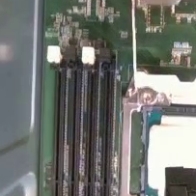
Query: How far off is the point at (52, 192) from whoever took this picture?
Result: Close to 25.0 cm.
Query: In the actual world, the point at (52, 192) is how far from the point at (111, 18)?
Result: The distance is about 11.4 cm.
Query: Give the depth of the point at (58, 85) relative to the camera.
Result: Roughly 24.1 cm from the viewpoint.
Query: Is the point at (135, 106) nearer than 16 cm to the camera or not? (yes/no)
Result: No
Query: How far does the point at (118, 60) lie from the point of view of this shot?
Result: Somewhere near 23.5 cm.
Query: Guess how far the point at (111, 18) is from the lens.
Result: Roughly 23.3 cm.
Query: how far away is the point at (155, 88) from the point at (135, 106)
Result: Best guess: 1.8 cm.
Query: What's the z-distance of the point at (155, 88) from the camera?
Result: That's 22.6 cm.
